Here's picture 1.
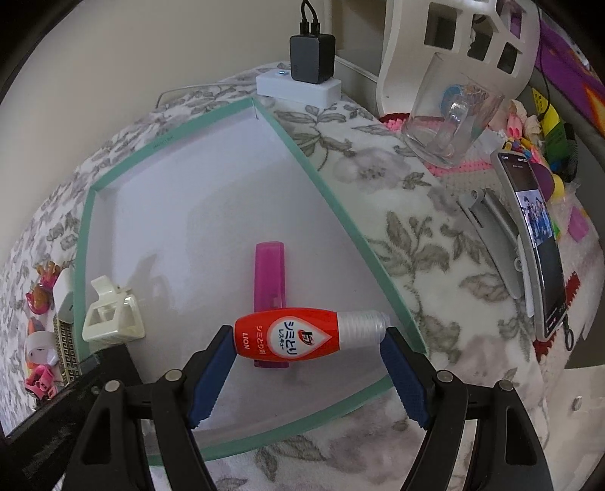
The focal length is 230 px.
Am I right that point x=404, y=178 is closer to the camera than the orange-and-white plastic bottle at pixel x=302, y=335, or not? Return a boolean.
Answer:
False
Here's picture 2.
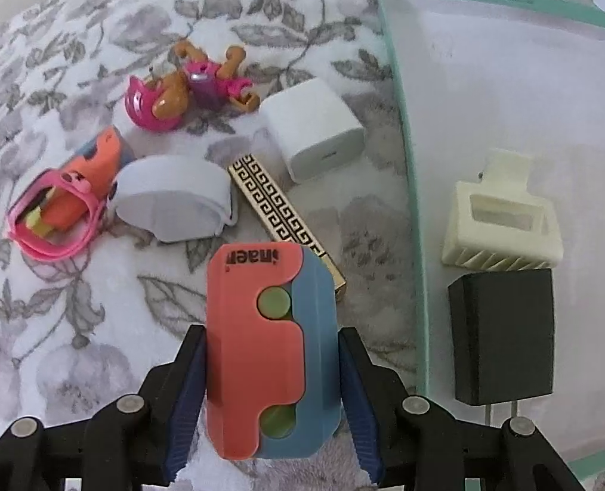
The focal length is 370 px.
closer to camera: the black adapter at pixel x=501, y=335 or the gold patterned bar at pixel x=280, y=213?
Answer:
Comparing the black adapter at pixel x=501, y=335 and the gold patterned bar at pixel x=280, y=213, the smaller distance from the camera belongs to the black adapter.
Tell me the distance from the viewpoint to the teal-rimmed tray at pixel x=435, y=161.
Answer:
Measured from the camera, the teal-rimmed tray at pixel x=435, y=161 is 18.2 cm away.
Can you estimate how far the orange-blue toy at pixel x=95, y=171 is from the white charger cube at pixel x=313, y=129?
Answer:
Going straight from the white charger cube at pixel x=313, y=129 to the orange-blue toy at pixel x=95, y=171 covers 12.9 cm.
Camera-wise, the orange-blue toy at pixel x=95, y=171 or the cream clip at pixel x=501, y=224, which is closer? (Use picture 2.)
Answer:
Between the orange-blue toy at pixel x=95, y=171 and the cream clip at pixel x=501, y=224, the lens is nearest to the cream clip.
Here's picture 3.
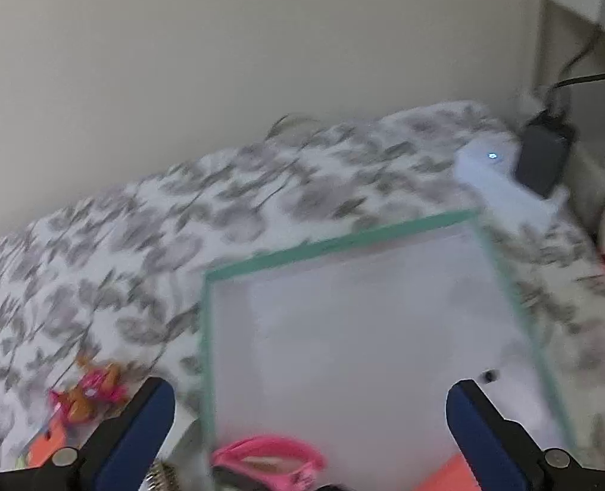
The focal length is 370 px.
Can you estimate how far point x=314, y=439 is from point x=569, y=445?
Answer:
As the crow flies, point x=569, y=445 to point x=314, y=439 is 17.6 cm.
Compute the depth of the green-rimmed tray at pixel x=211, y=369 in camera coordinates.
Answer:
Along the camera's viewing axis, the green-rimmed tray at pixel x=211, y=369 is 25.4 cm out.
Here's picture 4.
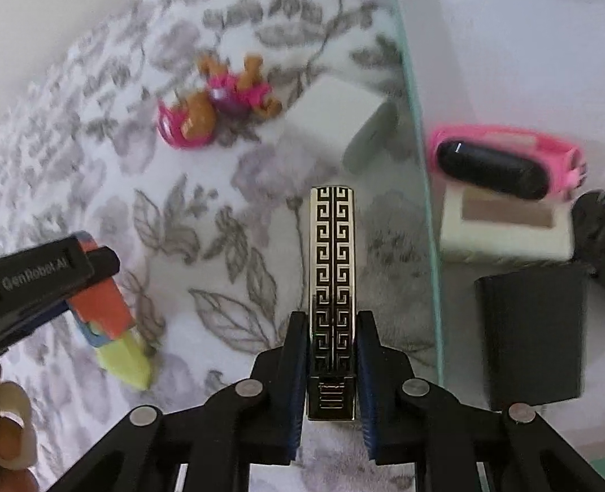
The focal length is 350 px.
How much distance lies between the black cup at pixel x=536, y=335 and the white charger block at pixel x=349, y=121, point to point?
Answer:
The direct distance between the black cup at pixel x=536, y=335 and the white charger block at pixel x=349, y=121 works out to 12.1 cm.
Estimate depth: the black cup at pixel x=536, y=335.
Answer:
The z-distance from the camera to the black cup at pixel x=536, y=335 is 9.8 cm.
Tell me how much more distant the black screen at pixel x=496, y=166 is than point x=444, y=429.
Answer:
How much farther the black screen at pixel x=496, y=166 is than point x=444, y=429 from the camera: 4.4 cm.
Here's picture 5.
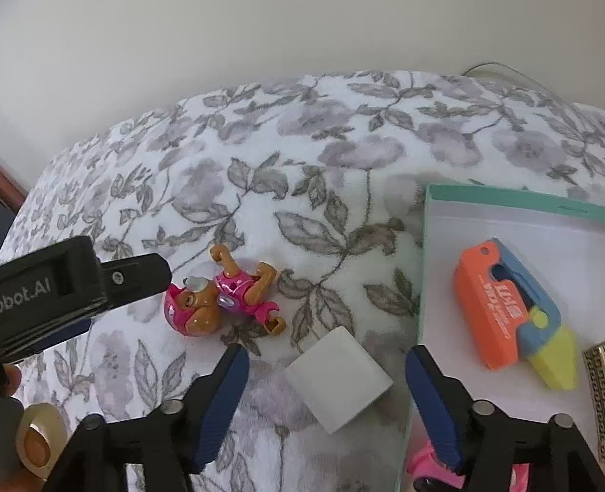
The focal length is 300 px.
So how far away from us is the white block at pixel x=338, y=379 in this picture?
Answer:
The scene depth at the white block at pixel x=338, y=379 is 13.4 cm.
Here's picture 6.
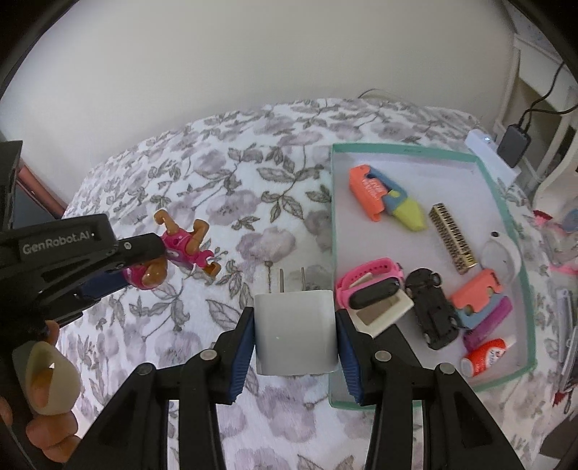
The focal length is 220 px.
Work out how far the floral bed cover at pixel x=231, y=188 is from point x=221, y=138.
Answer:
The floral bed cover at pixel x=231, y=188 and point x=221, y=138 sit about 15.8 cm from each other.
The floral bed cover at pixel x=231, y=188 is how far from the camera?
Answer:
Looking through the camera, the floral bed cover at pixel x=231, y=188 is about 30.5 cm away.
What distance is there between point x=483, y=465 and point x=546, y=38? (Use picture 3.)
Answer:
In the real scene, point x=483, y=465 and point x=546, y=38 are separated by 56.5 cm, point to point.
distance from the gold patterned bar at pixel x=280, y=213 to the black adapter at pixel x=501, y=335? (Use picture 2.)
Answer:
The distance of the gold patterned bar at pixel x=280, y=213 from the black adapter at pixel x=501, y=335 is about 10.7 cm.
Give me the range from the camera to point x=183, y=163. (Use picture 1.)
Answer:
The camera's distance to point x=183, y=163 comes out to 21.0 cm.
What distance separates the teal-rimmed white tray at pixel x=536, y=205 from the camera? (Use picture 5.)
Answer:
The depth of the teal-rimmed white tray at pixel x=536, y=205 is 15.4 cm.
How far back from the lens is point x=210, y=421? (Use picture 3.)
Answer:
Seen from the camera, point x=210, y=421 lies at a depth of 22.8 cm.
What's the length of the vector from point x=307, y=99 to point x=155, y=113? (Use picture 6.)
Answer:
Straight-line distance, point x=307, y=99 to point x=155, y=113: 41.9 cm.
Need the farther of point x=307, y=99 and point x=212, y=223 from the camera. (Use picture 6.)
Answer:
For point x=307, y=99 versus point x=212, y=223, the deeper object is point x=307, y=99.
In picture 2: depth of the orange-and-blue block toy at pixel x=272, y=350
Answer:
From where the picture was taken, the orange-and-blue block toy at pixel x=272, y=350 is about 10.7 cm away.
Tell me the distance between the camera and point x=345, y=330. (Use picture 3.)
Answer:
Measured from the camera, point x=345, y=330 is 27.4 cm away.
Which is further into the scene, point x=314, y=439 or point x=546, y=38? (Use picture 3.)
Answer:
Between point x=314, y=439 and point x=546, y=38, the more distant from the lens is point x=546, y=38.
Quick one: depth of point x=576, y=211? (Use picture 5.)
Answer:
Measured from the camera, point x=576, y=211 is 14.1 cm away.
